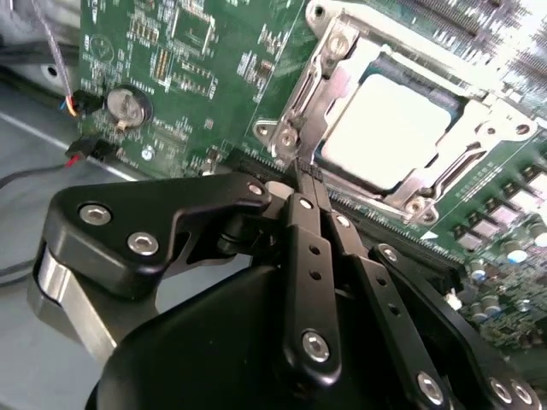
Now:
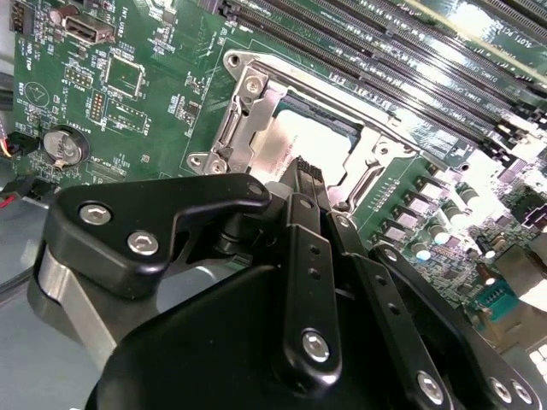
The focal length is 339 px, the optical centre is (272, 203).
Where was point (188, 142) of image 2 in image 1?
[256, 108]
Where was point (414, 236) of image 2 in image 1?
[507, 233]
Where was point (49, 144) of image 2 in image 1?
[113, 104]
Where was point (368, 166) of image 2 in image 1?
[467, 147]
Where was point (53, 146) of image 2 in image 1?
[116, 106]
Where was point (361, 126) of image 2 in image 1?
[467, 99]
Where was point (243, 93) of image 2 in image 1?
[325, 53]
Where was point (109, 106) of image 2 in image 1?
[174, 64]
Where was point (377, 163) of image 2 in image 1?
[478, 145]
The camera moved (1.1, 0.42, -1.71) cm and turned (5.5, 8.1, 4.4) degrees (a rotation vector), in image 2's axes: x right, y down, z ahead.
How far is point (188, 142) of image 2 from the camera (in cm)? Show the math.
Same point in image 1: (256, 108)
Lens distortion: small
With the camera's turn undone = (256, 108) rotated by (-5.5, -8.1, -4.4) degrees = (202, 144)
Disparity in x = 202 - 188 = 14 px
Pixels from centre = 202 - 272 = -70 px
Depth = (focal length · move right - pixels from centre · move ahead) / disparity = (339 · 1.1 - (-70) · (-1.71)) / 14 = (372.9 - 119.7) / 14 = 253.2 / 14 = 18.1 cm
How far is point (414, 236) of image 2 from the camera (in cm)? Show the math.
Same point in image 1: (507, 233)
Lens distortion: small
With the camera's turn undone = (507, 233) rotated by (-5.5, -8.1, -4.4) degrees = (447, 247)
Disparity in x = 447 - 414 = 33 px
Pixels from centre = 447 - 272 = 175 px
Depth = (focal length · move right - pixels from centre · move ahead) / disparity = (339 · 1.1 - 175 · (-1.71)) / 33 = (372.9 - (-299.25)) / 33 = 672.15 / 33 = 20.4 cm
